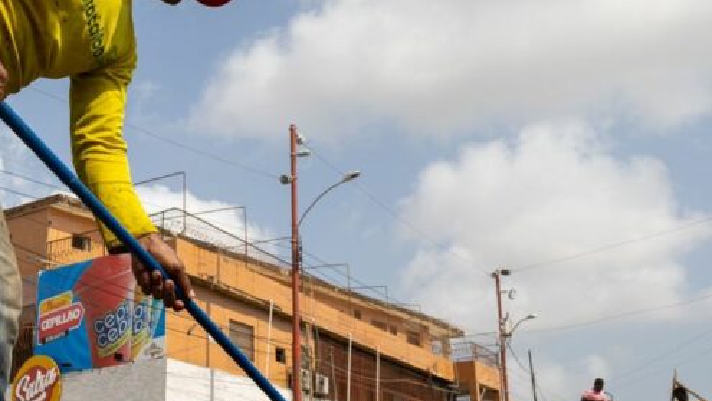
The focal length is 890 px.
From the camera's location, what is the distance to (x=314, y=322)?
30.9m

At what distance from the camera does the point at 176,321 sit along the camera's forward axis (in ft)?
84.3

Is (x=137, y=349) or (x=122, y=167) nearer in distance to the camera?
(x=122, y=167)

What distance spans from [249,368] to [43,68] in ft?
4.80

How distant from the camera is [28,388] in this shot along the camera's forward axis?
22.5m

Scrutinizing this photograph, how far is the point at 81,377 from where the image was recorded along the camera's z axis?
23.2m

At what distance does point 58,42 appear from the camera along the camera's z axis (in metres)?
2.47

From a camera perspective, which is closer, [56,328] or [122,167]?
[122,167]

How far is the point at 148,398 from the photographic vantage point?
70.9 feet

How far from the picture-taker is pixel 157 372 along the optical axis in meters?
21.7

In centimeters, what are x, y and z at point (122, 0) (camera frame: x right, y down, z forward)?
(-70, -60, 262)

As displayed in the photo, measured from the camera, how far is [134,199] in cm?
286

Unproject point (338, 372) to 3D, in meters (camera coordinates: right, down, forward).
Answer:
(-0.68, 6.37, 32.68)

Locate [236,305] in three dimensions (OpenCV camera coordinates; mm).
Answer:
(-3933, 3447, 28783)

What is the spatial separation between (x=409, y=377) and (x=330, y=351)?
631 cm

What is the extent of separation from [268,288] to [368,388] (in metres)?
6.64

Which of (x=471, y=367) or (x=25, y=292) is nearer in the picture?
(x=25, y=292)

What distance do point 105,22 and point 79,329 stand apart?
2288cm

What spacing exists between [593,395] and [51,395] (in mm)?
14088

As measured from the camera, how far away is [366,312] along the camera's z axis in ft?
132

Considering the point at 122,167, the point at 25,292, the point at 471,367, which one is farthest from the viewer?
the point at 471,367

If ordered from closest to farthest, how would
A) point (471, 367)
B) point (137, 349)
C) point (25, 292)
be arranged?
point (137, 349) → point (25, 292) → point (471, 367)

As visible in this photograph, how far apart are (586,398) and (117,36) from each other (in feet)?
41.5
